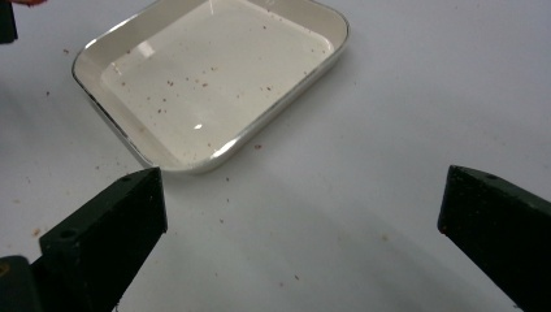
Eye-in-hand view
Input: From the camera's point of view, is the spot at pixel (421,237) more than 2.8 inches away?
Output: Yes.
Input: Between the spot at pixel (234,139) and the tray at pixel (215,72), which is further from where the shot was taken?
Output: The tray at pixel (215,72).
Input: Camera distance of the spot at pixel (541,135)?
Output: 5.6 inches.
Input: Depth of the spot at pixel (473,92) from the viewer?
Output: 6.3 inches.
Input: Please compute the straight-line distance between the tray at pixel (215,72) and the spot at pixel (234,139).
Output: 2.9 inches.
Input: The spot at pixel (50,105) closer than 5 inches to the lens?
Output: No.
